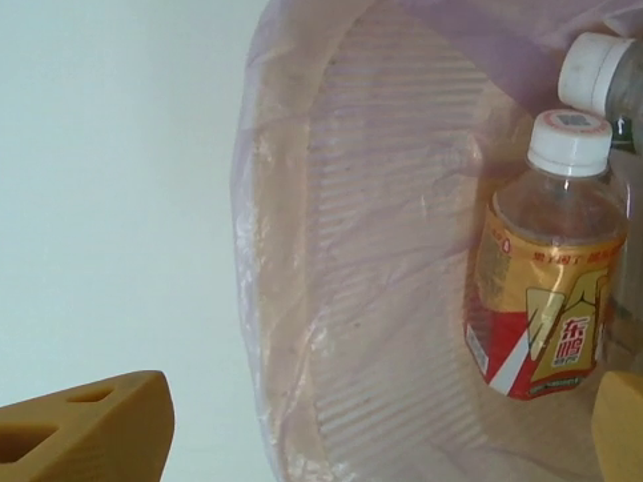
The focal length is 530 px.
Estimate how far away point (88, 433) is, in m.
0.07
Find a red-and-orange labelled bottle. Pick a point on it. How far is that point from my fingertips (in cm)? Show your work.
Where the fingertips would meet: pixel (382, 396), depth: about 9.4 cm
Red-and-orange labelled bottle: pixel (549, 277), depth: about 21.0 cm
Forward = object depth - fingertip depth = 21.0 - 9.4 = 11.6 cm
Right of the fingertips: about 6.7 cm
Down from the fingertips: about -0.6 cm
Total distance = sqrt(forward^2 + right^2 + down^2) = sqrt(11.6^2 + 6.7^2 + (-0.6)^2) = 13.4 cm
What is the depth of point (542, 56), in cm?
20.7
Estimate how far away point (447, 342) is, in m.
0.25
